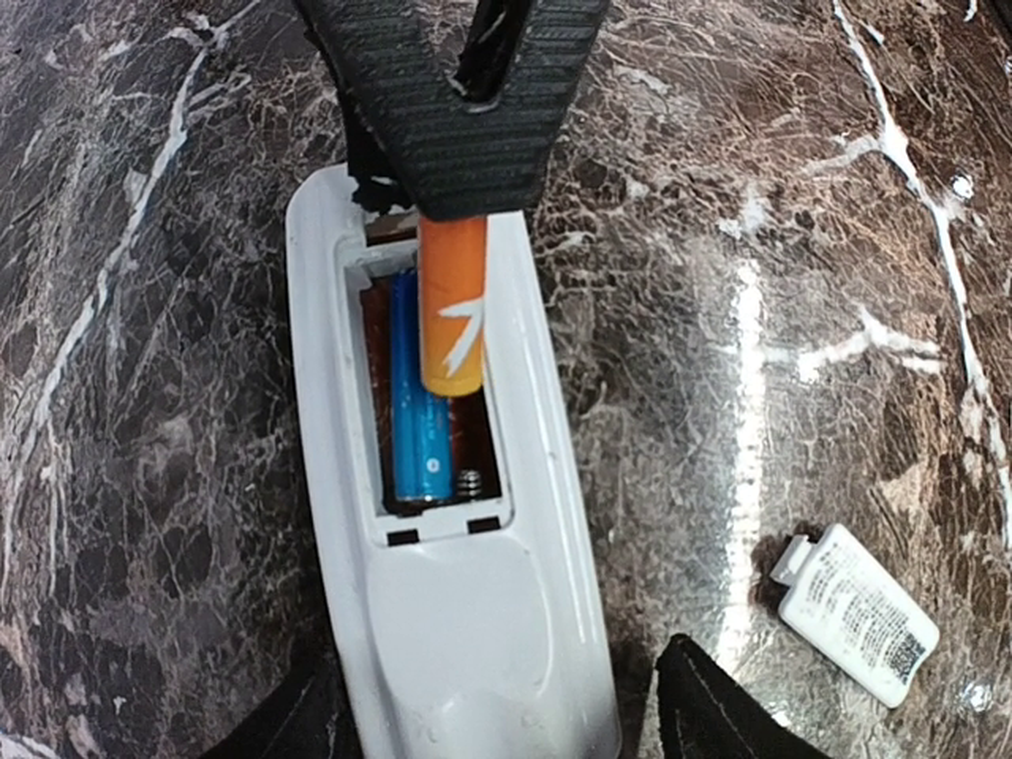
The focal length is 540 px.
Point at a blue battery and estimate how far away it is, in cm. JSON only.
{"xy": [422, 446], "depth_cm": 9.0}
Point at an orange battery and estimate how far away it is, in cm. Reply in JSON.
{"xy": [451, 245], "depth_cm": 7.3}
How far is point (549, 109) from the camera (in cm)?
5.9
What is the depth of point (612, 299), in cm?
11.5
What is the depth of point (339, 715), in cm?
8.5
